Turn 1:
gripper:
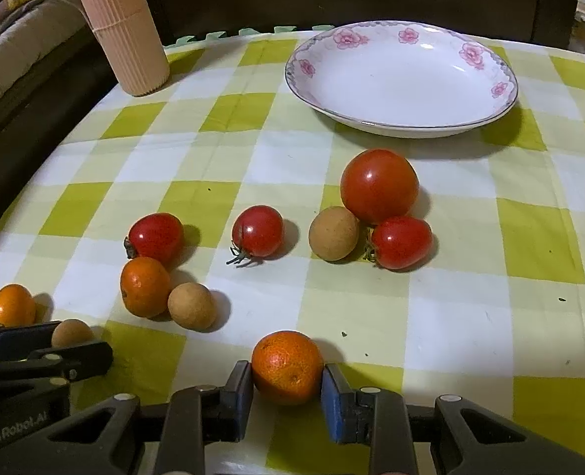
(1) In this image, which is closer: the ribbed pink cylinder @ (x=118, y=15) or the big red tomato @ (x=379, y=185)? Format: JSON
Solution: {"value": "big red tomato"}
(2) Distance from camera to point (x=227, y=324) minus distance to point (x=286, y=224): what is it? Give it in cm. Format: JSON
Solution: {"value_cm": -4}
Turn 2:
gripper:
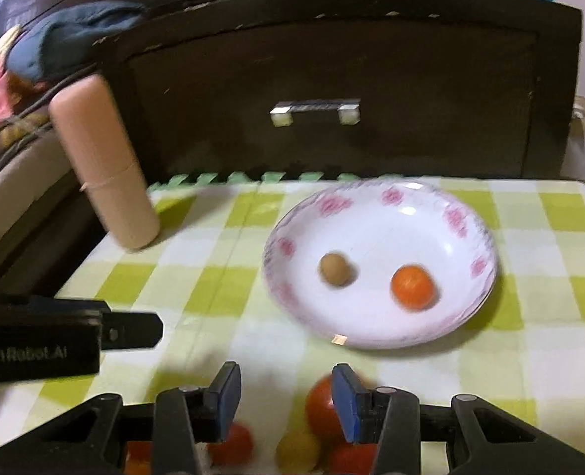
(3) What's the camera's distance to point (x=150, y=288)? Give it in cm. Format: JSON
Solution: {"value_cm": 34}
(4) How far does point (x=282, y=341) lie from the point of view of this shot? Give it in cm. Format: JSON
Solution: {"value_cm": 27}
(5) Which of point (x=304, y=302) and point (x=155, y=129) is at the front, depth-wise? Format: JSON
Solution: {"value": "point (x=304, y=302)"}
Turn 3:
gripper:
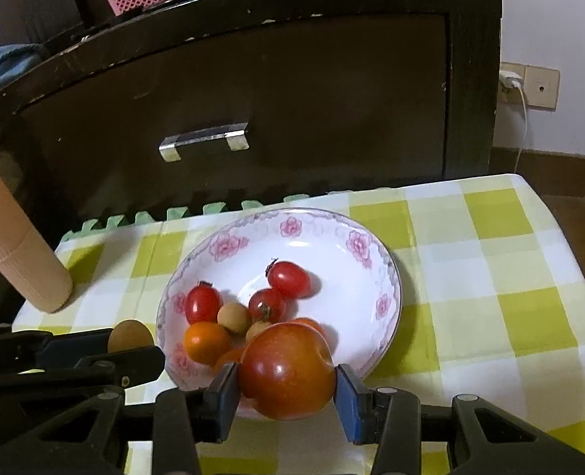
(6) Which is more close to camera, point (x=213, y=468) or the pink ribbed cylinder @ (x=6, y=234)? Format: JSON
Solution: {"value": "point (x=213, y=468)"}
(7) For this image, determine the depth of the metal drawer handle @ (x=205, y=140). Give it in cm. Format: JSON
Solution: {"value_cm": 34}
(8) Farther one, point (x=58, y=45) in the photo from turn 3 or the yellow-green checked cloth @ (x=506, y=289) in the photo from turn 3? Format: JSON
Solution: {"value": "point (x=58, y=45) in the photo from turn 3"}
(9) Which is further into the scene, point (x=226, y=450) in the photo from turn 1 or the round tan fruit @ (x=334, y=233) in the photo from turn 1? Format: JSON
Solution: {"value": "round tan fruit @ (x=334, y=233) in the photo from turn 1"}
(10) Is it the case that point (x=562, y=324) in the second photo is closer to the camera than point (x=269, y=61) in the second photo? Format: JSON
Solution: {"value": true}
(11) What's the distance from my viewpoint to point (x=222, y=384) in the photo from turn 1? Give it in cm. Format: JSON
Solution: {"value_cm": 17}
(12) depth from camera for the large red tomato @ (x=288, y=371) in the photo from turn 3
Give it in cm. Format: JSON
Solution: {"value_cm": 12}
